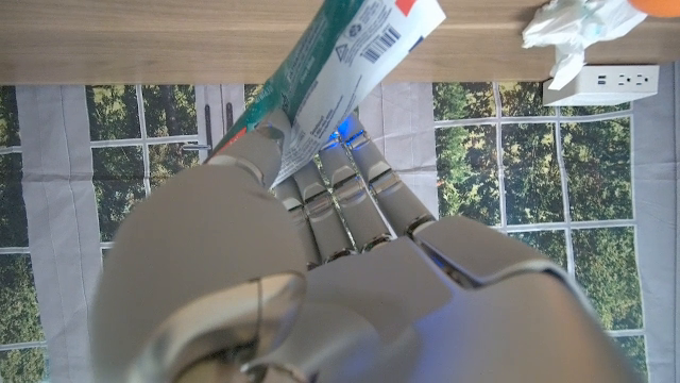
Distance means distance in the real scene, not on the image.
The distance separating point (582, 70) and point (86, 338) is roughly 108.2 cm.
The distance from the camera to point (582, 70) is 40.0 cm.
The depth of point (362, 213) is 11.4 cm.
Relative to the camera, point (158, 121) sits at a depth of 48.9 cm.
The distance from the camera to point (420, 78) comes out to 45.6 cm.
